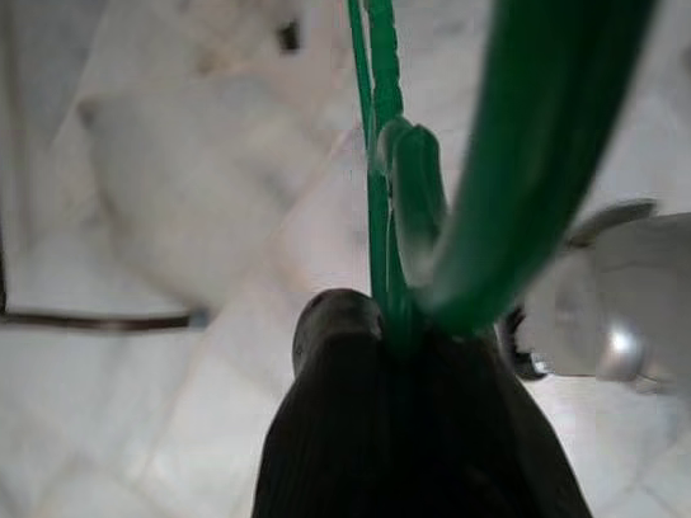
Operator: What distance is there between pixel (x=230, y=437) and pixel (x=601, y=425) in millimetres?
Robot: 500
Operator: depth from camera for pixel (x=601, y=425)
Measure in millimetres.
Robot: 639
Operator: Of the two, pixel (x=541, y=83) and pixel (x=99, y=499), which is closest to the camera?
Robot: pixel (x=541, y=83)
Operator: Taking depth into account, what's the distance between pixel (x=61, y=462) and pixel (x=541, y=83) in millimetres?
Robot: 936
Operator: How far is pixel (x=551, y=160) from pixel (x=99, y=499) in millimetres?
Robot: 921
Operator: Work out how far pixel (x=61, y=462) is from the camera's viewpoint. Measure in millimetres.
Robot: 806
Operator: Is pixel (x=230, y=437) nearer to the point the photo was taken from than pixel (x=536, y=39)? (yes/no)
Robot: No.
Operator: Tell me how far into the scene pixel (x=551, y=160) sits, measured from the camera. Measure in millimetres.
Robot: 80
